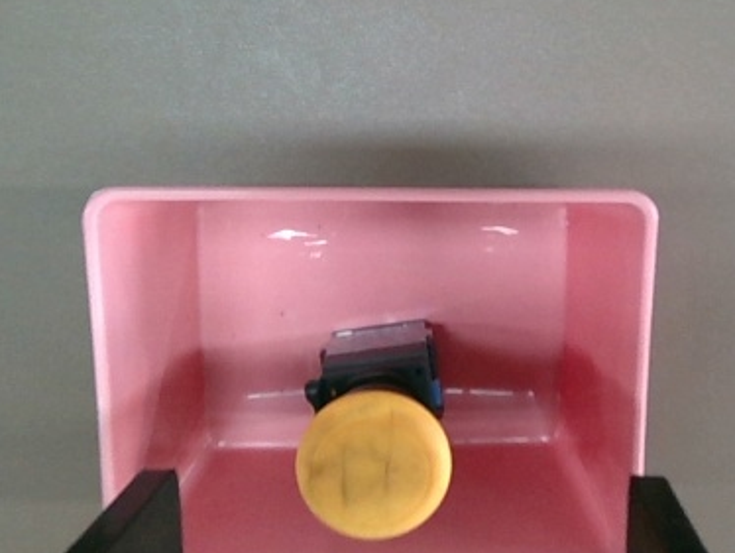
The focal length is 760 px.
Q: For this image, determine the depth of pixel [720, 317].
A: 26.6 centimeters
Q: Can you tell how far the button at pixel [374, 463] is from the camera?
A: 19.5 centimeters
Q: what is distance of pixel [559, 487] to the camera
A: 25.5 centimeters
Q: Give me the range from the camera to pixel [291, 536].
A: 23.8 centimeters
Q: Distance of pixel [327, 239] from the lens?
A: 26.4 centimeters
